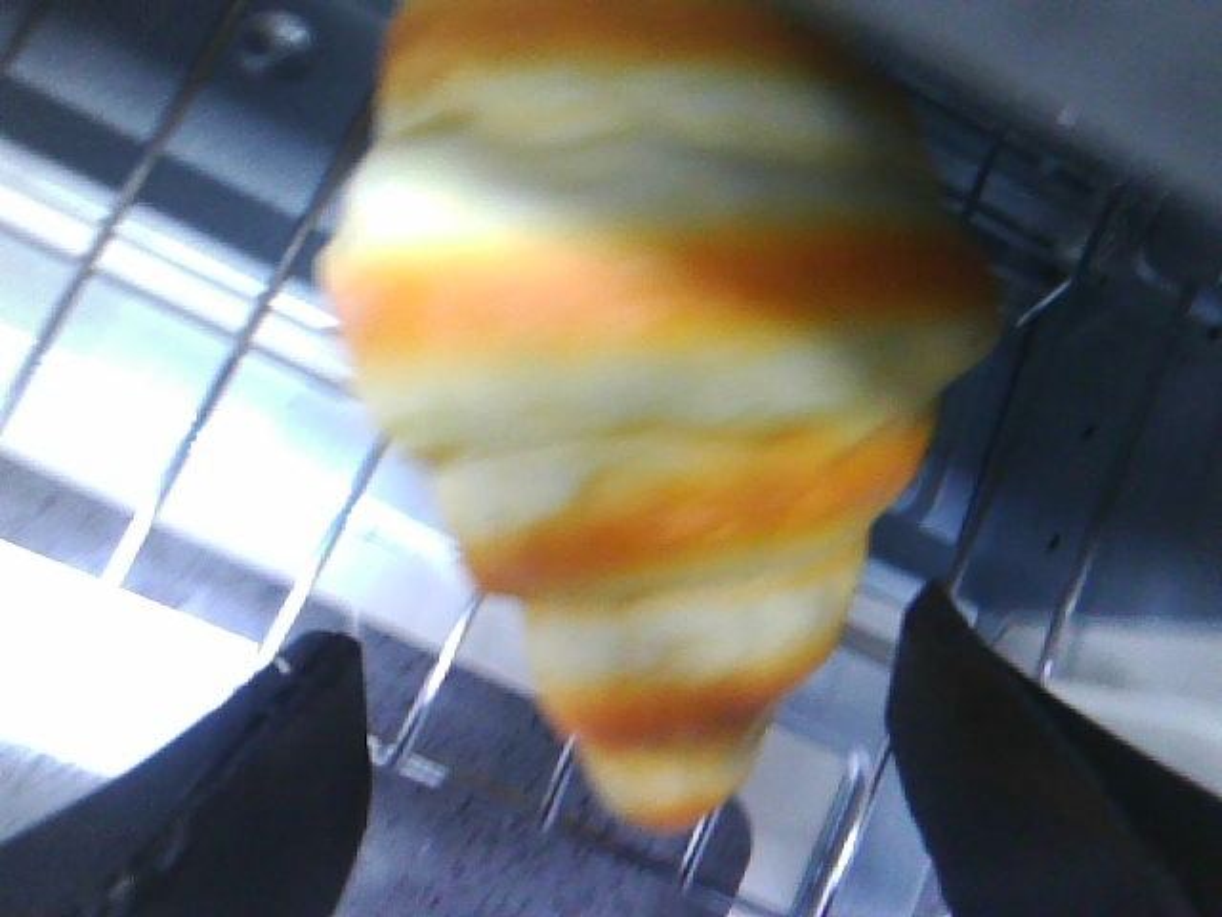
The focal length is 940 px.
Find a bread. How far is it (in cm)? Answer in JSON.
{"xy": [659, 423], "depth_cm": 9.7}
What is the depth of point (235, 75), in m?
0.176
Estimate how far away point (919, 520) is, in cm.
19.4
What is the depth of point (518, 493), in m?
0.106
